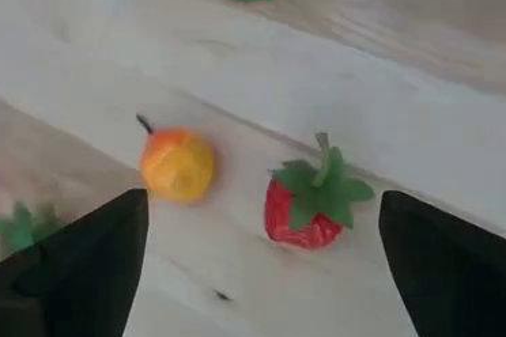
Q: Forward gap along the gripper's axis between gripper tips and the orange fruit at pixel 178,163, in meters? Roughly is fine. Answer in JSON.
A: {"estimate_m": 0.07}
